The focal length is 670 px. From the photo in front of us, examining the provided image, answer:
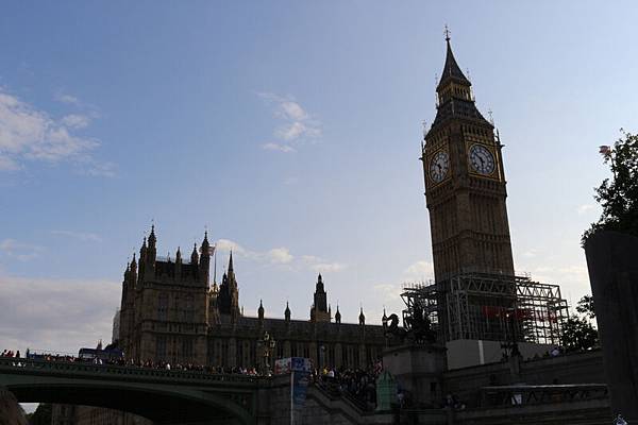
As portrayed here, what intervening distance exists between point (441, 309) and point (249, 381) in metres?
32.1

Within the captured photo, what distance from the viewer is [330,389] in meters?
46.5

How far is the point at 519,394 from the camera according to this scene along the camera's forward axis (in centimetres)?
3712

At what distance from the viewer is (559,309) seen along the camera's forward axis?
78062 mm

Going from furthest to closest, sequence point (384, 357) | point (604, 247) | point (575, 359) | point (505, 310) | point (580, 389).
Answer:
1. point (505, 310)
2. point (384, 357)
3. point (575, 359)
4. point (580, 389)
5. point (604, 247)

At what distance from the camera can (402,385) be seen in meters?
43.4

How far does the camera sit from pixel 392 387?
126ft

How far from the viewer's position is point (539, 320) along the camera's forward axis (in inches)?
2970

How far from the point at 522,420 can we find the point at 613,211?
1566 cm

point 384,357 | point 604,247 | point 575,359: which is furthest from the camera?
point 384,357

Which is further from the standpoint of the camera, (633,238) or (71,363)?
(71,363)

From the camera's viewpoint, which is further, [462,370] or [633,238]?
[462,370]

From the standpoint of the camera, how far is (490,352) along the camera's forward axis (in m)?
60.5

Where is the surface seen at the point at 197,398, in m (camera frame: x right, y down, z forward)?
(-9.25, 14.18, 51.12)

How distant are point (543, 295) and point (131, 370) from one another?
165ft

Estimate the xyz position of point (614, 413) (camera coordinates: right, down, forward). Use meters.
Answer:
(4.53, 3.10, 10.34)

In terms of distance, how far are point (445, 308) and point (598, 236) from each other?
6993 cm

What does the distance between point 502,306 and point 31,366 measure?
5268 centimetres

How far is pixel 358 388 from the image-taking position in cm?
4622

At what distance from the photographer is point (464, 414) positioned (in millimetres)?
36250

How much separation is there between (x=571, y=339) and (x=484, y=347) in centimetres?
791

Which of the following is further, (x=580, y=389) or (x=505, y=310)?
(x=505, y=310)

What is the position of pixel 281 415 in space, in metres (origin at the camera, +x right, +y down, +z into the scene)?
(-2.91, 15.69, 51.84)
